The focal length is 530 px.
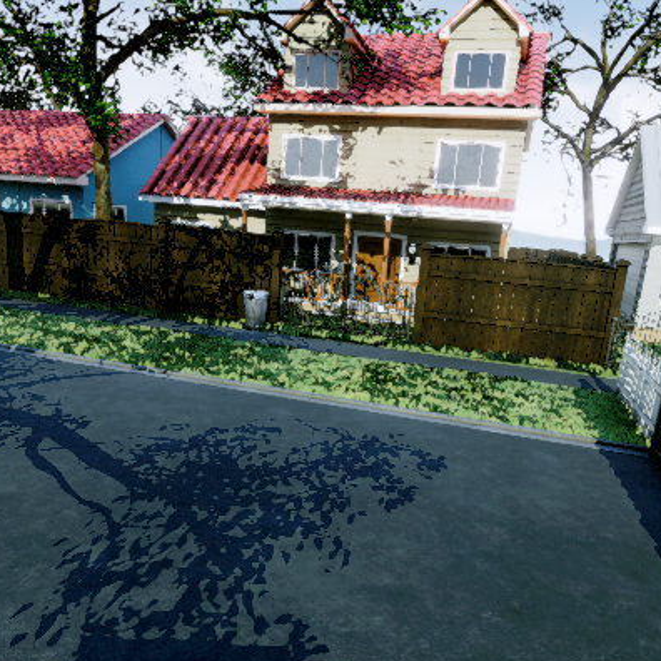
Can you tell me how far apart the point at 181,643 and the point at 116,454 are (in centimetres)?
337

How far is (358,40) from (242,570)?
16515mm

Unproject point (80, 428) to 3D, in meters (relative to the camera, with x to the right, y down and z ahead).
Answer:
(-3.38, 1.35, 7.36)

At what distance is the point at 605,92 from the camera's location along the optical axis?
93.8ft

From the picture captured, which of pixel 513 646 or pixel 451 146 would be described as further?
pixel 451 146

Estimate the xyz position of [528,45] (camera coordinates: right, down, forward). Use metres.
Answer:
(5.92, -8.44, 16.18)

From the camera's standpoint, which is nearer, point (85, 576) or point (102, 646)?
point (102, 646)

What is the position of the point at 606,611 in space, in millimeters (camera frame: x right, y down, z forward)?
(2292, 2335, 4202)

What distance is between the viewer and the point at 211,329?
1389 centimetres

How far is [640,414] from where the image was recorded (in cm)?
854

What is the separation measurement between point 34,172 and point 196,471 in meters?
19.1

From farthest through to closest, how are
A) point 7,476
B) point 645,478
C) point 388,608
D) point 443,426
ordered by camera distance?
point 443,426 > point 645,478 > point 7,476 > point 388,608

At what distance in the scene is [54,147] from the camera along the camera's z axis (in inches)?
909

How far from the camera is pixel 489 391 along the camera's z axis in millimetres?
9786

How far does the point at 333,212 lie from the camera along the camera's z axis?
17654mm

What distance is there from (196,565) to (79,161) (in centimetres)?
2084

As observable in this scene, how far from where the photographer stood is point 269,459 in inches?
265

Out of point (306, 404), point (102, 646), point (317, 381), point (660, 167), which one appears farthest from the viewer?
point (660, 167)

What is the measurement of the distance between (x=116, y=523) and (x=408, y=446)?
391cm

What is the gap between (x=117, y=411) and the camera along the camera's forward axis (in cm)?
808

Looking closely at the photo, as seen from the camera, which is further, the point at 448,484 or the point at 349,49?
the point at 349,49

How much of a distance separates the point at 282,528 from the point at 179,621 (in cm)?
146

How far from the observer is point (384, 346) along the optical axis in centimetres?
1329
